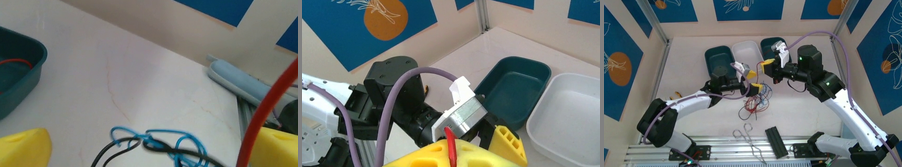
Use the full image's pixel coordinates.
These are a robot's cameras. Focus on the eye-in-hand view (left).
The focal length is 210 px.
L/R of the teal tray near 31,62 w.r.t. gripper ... left
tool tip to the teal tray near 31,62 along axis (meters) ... 0.266
